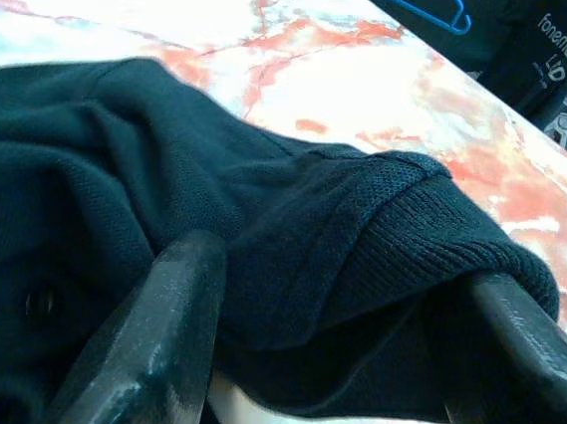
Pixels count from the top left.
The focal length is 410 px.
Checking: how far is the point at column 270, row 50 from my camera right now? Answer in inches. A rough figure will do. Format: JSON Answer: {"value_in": 14}
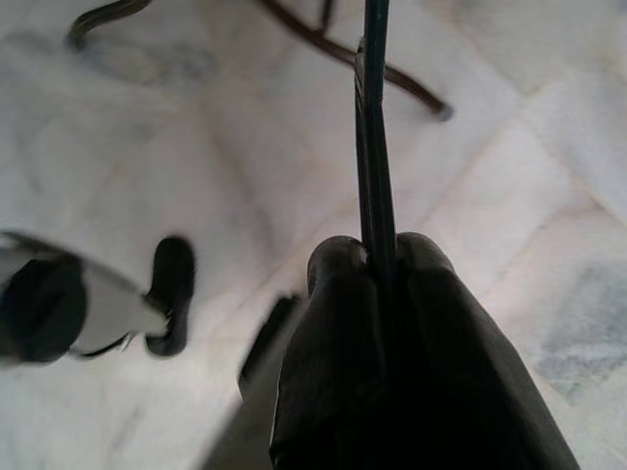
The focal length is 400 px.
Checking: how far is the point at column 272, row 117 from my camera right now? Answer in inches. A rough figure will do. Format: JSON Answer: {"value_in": 24}
